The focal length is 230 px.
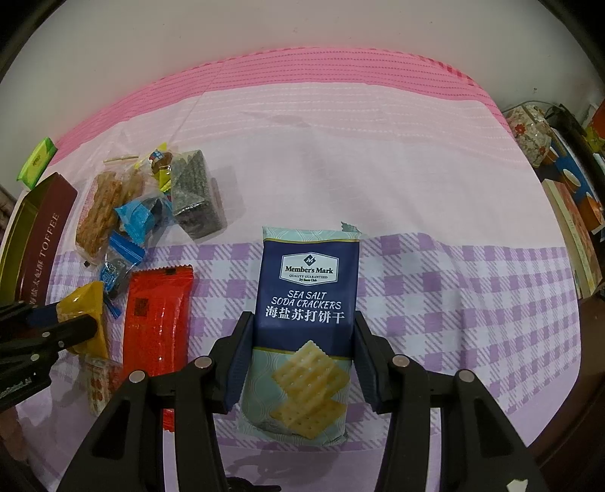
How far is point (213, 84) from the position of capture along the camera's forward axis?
0.264 m

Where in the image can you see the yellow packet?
(85,307)

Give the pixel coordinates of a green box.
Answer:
[38,163]

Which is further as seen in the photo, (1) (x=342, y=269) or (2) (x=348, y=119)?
(2) (x=348, y=119)

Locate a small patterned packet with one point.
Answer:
[100,382]

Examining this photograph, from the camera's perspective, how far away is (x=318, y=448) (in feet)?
0.349

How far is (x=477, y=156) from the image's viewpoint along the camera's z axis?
0.192 metres

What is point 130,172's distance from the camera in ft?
0.502

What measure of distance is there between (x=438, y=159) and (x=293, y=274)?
7.37 inches

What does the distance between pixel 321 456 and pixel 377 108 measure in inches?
12.87

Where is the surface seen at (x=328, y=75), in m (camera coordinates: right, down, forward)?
(0.038, -0.259, 0.258)

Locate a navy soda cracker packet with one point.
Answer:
(308, 273)

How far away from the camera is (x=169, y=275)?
142 mm

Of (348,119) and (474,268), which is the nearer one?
(474,268)

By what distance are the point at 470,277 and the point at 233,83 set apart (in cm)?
37.2

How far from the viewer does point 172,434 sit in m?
0.108

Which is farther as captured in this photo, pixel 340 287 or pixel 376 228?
pixel 376 228

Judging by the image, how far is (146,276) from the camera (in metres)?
0.141

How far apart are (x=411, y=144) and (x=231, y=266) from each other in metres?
0.202

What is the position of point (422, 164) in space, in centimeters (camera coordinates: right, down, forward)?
(11.2, -8.7, 18.5)

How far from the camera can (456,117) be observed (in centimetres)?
22.1
